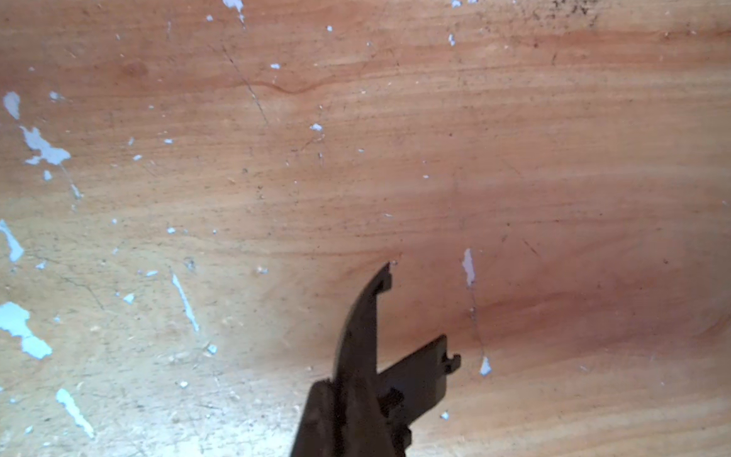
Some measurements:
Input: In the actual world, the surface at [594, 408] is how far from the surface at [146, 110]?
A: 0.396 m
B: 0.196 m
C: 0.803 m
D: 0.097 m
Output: B: 0.196 m
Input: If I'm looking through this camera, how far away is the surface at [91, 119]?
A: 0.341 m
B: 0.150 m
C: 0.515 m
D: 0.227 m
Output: B: 0.150 m
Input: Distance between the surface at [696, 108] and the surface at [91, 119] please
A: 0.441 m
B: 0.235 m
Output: B: 0.235 m
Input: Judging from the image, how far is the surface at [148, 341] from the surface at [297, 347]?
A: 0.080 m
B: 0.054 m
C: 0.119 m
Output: B: 0.054 m
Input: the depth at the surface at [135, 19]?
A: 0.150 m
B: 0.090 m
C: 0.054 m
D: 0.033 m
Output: A: 0.150 m
